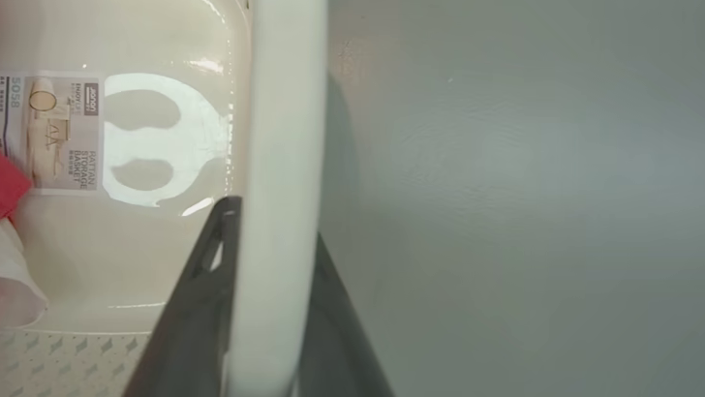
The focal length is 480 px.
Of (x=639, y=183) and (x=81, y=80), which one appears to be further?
(x=639, y=183)

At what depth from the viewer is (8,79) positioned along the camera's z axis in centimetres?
18.6

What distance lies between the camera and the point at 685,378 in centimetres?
27.1

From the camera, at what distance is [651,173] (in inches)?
10.68

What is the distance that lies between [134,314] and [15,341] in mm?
51

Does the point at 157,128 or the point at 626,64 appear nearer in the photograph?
the point at 157,128

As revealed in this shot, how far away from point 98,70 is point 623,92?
0.867 feet

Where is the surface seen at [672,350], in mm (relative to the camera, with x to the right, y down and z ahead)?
(165, 79, 269)

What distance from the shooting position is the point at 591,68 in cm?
26.9

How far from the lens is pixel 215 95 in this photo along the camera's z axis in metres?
0.207

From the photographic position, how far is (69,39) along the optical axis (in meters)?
0.194

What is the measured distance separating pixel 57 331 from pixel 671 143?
317mm

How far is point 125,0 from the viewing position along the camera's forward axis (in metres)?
0.198

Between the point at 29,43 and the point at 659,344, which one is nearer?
the point at 29,43

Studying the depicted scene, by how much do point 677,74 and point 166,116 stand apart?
261 mm

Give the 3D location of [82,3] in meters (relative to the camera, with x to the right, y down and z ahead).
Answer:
(-0.119, -0.087, 0.194)

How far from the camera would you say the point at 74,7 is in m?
0.193

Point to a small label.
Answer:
(30, 129)
